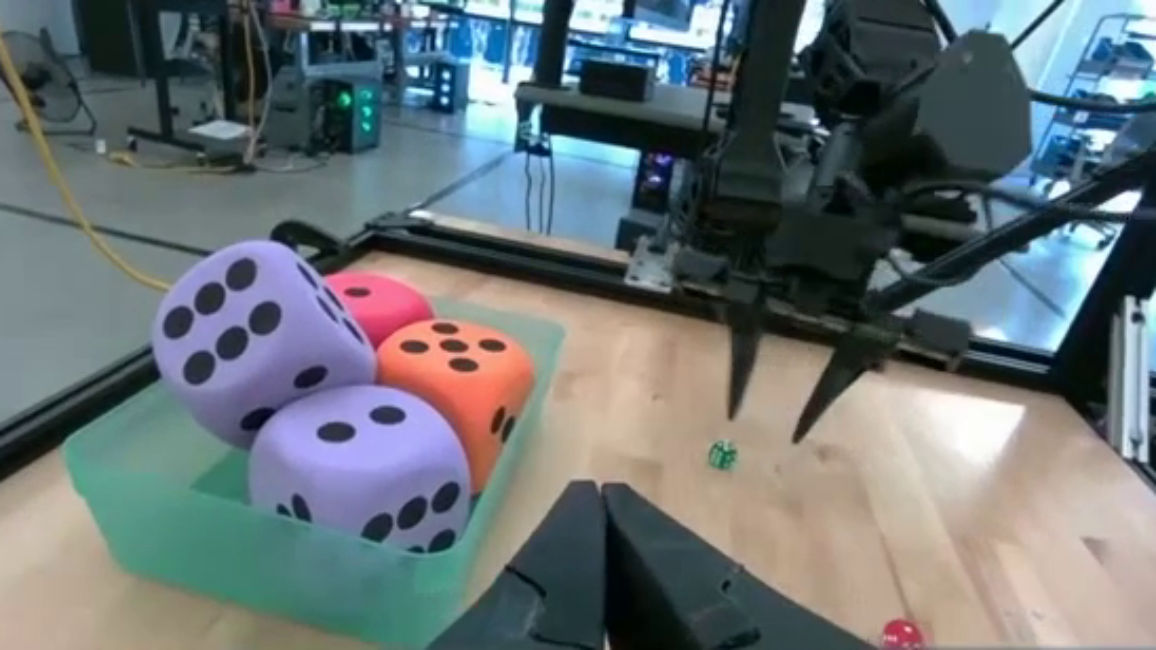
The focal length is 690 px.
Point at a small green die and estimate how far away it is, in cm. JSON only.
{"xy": [724, 450], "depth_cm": 48.4}
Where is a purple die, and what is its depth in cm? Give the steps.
Location: (260, 340)
Endpoints: (206, 260), (290, 400)
Size in pixels = √((290 - 206)² + (400 - 260)²) = 163 px
Physical size ≈ 7.9 cm
Depth = focal length · physical size / size in pixels = 690 · 7.9 / 163 = 33.4 cm
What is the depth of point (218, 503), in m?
0.28
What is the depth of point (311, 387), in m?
0.33
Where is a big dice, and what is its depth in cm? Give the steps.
Location: (452, 359)
Endpoints: (418, 324), (510, 433)
Size in pixels = √((510 - 418)² + (433 - 324)²) = 143 px
Physical size ≈ 8.7 cm
Depth = focal length · physical size / size in pixels = 690 · 8.7 / 143 = 42.0 cm
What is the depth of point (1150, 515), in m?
0.50
